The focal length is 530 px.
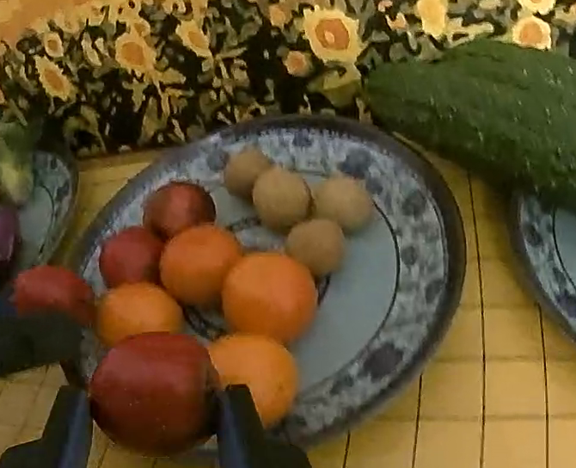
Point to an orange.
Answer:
(255, 372)

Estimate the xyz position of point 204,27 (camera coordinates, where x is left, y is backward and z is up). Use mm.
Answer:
(39, -258, 108)

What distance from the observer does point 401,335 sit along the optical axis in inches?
7.26

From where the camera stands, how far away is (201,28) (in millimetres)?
259

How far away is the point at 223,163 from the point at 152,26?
84mm

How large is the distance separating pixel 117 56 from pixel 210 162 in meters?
0.084

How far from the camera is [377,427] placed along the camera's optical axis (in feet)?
0.566

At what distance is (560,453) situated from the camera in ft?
0.490

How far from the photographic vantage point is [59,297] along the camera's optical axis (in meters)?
0.176

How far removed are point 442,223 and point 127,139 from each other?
8.13 inches

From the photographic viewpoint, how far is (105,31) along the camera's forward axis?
26.7 centimetres

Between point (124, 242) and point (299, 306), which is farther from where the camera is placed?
point (124, 242)

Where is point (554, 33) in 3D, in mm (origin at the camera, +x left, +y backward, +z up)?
(-134, -220, 95)

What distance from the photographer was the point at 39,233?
0.929 feet

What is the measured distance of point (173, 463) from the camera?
0.179 meters

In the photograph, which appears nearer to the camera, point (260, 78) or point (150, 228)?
point (150, 228)

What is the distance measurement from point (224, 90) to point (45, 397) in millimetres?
185

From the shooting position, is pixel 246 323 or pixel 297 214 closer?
pixel 246 323
